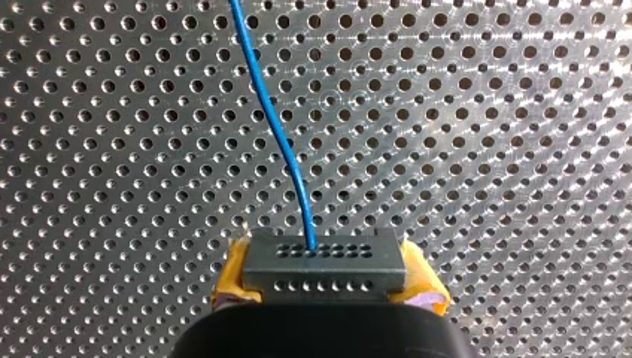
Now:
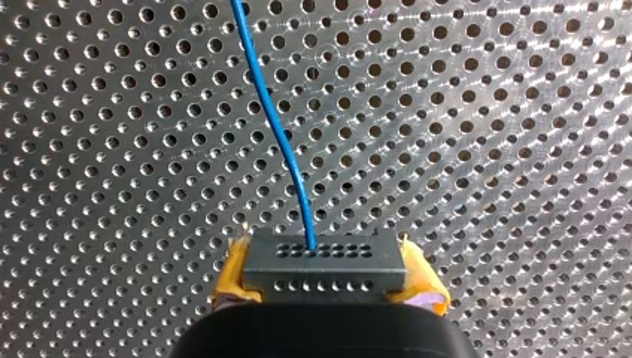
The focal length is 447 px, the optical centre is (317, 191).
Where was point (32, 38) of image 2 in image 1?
[45, 39]
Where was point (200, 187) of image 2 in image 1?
[201, 189]
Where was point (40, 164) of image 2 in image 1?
[46, 162]
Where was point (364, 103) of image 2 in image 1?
[363, 116]
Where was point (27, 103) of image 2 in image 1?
[36, 102]
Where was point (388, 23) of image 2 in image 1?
[389, 41]
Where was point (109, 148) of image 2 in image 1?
[115, 149]
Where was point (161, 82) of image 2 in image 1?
[169, 88]
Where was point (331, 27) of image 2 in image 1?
[335, 43]
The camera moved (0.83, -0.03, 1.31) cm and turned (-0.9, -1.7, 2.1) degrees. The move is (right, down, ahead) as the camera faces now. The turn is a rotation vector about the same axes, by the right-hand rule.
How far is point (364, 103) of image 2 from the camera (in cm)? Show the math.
Same point in image 1: (363, 116)
Lens distortion: small
Without the rotation = (363, 116) rotated by (0.9, 1.7, -2.1) degrees = (374, 107)
Shift in x = 374 − 364 = 10 px
Pixels from centre = 374 − 317 = 57 px
Depth = (focal length × move right − pixels from centre × move ahead) ÷ shift = (447 × 0.83 − 57 × 1.31) ÷ 10 = (371.01 − 74.67) ÷ 10 = 296.34 ÷ 10 = 29.6 cm
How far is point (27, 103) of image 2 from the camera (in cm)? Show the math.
Same point in image 1: (36, 102)
Lens distortion: small
Without the rotation = (36, 102) rotated by (0.9, 1.7, -2.1) degrees = (50, 106)
Shift in x = 50 − 27 = 23 px
Pixels from centre = 50 − 317 = -267 px
Depth = (focal length × move right − pixels from centre × move ahead) ÷ shift = (447 × 0.83 − (-267) × 1.31) ÷ 23 = (371.01 − (-349.77)) ÷ 23 = 720.78 ÷ 23 = 31.3 cm
